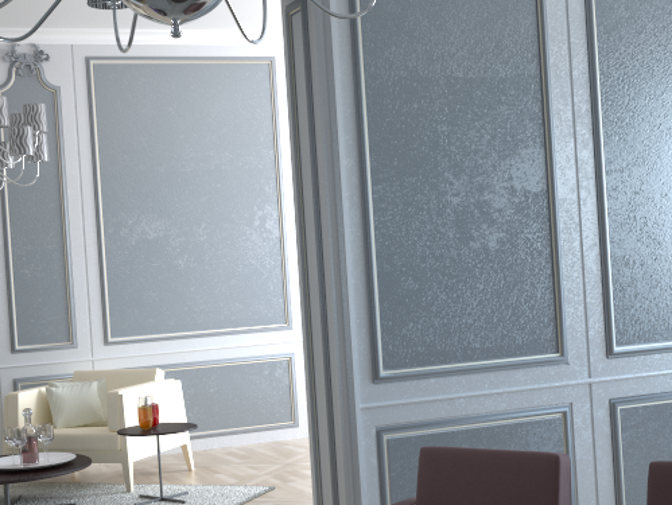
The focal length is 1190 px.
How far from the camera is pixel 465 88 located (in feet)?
14.6

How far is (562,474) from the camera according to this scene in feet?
10.7

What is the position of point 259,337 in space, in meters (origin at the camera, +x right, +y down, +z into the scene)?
(-0.51, 0.57, 7.96)

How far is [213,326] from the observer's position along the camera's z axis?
25.7 feet

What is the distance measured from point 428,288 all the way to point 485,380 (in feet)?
1.36

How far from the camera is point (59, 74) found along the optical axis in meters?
7.48

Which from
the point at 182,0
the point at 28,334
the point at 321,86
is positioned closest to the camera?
the point at 182,0

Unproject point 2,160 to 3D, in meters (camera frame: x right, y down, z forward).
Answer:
(-1.76, -0.48, 6.23)

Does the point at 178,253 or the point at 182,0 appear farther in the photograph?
the point at 178,253

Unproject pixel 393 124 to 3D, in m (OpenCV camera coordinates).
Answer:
(0.21, -0.46, 4.33)

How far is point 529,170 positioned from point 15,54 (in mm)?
4007

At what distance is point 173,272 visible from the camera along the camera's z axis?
305 inches

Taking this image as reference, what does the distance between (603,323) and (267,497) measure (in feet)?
7.19

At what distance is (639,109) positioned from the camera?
15.6 feet

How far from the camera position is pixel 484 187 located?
14.7 feet

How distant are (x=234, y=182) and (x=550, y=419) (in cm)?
384

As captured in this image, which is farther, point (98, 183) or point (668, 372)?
point (98, 183)

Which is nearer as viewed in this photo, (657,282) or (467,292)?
(467,292)

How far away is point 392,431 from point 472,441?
333 millimetres

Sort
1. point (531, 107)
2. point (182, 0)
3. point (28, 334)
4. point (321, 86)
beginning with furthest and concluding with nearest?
point (28, 334), point (531, 107), point (321, 86), point (182, 0)

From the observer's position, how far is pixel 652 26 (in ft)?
15.8

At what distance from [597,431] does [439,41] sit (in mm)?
1608

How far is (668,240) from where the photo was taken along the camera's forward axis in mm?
4808
